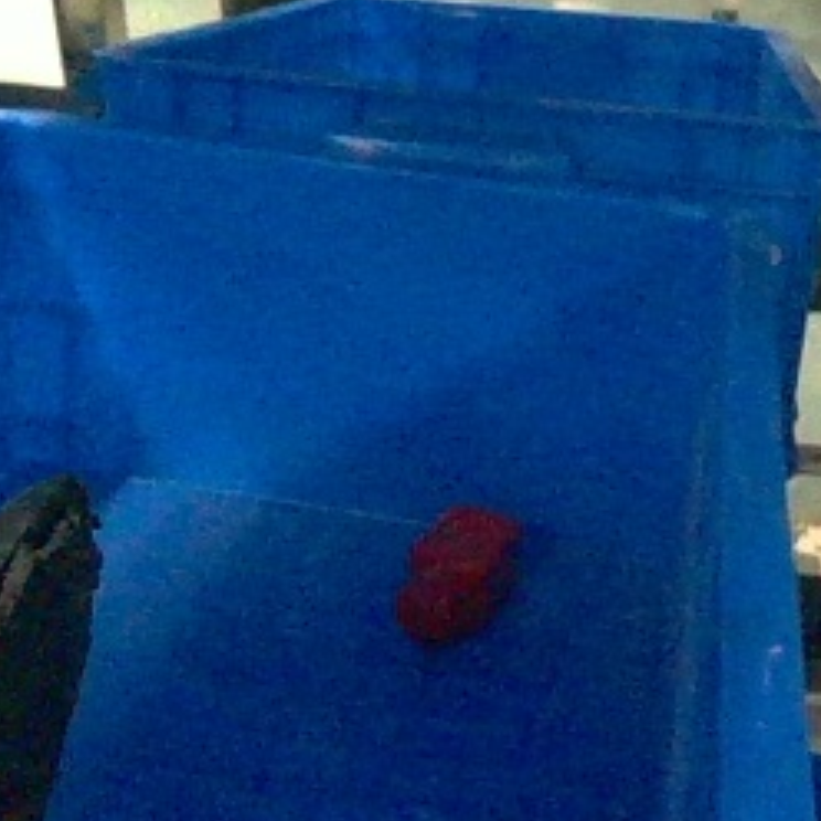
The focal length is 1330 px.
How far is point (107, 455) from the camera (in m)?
0.58
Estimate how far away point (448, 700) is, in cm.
46.8
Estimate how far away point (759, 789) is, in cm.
21.2
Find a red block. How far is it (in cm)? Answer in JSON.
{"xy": [461, 571], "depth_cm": 49.5}
